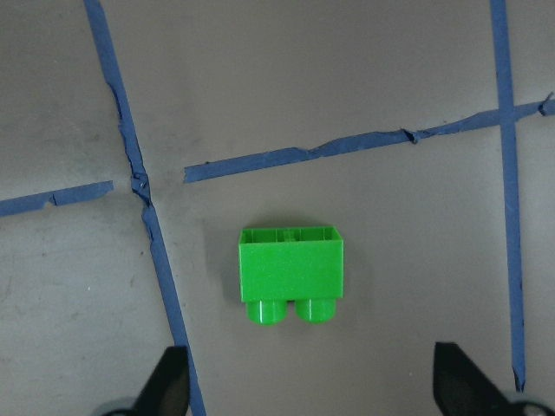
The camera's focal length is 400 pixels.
What's the camera depth reading for the spot at pixel [41, 119]?
(a) 13.5 cm
(b) 24.5 cm
(b)
Camera-to-spot at pixel [204, 103] range?
(a) 24.8 cm
(b) 13.2 cm
(a)
What is the depth value of the spot at pixel [195, 108]?
(a) 7.0 cm
(b) 24.8 cm
(c) 13.1 cm
(b)
What's the range from the camera to the spot at pixel [224, 205]?
(a) 91.9 cm
(b) 49.1 cm
(c) 26.3 cm
(c)
Could you estimate how far the spot at pixel [236, 290] is from the camera?
(a) 12.8 cm
(b) 5.9 cm
(c) 59.8 cm
(d) 27.6 cm
(d)
